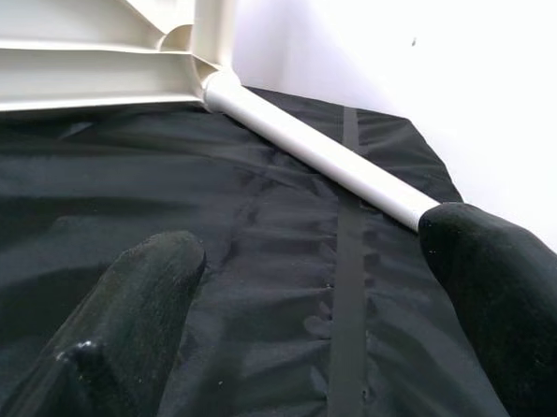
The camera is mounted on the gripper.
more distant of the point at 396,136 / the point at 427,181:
The point at 396,136.
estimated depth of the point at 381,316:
20.1 cm.
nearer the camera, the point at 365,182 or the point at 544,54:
The point at 365,182.
